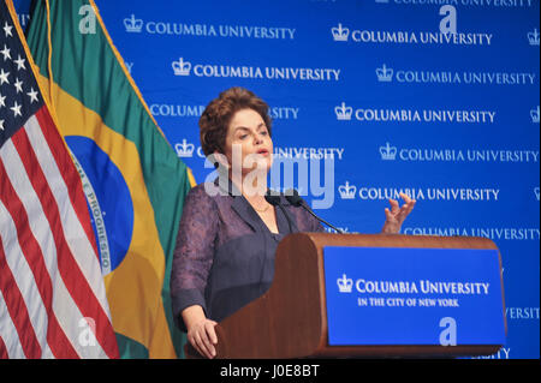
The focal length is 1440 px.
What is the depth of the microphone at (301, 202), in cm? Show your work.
Edges: (289, 189), (341, 233)
Actual size across the view ~ 21.3 cm
Size in the image = sqrt((341 - 289)**2 + (233 - 189)**2) = 68 px
Depth = focal length * actual size / size in the image = 1440 * 21.3 / 68 = 451.1 cm
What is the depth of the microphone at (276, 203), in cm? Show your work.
Edges: (268, 189), (293, 226)
Actual size across the view ~ 14.5 cm
Size in the image = sqrt((293 - 268)**2 + (226 - 189)**2) = 45 px
Depth = focal length * actual size / size in the image = 1440 * 14.5 / 45 = 464.0 cm
